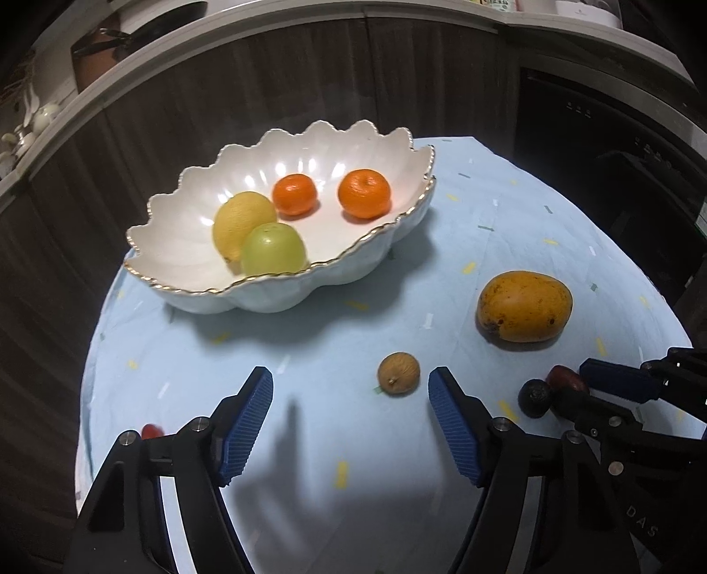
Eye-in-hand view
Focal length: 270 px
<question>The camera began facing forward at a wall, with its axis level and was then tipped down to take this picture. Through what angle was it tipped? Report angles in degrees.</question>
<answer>~47°</answer>
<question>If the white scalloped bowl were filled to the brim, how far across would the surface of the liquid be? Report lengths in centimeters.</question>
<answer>~27.3 cm</answer>
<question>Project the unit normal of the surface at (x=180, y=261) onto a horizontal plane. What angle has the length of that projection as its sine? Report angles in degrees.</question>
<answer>~46°</answer>
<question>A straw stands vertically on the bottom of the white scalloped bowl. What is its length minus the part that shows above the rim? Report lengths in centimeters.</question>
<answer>~6.1 cm</answer>
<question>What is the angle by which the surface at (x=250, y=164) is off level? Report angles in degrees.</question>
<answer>~50°</answer>
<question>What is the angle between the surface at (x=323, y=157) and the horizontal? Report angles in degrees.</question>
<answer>~48°</answer>
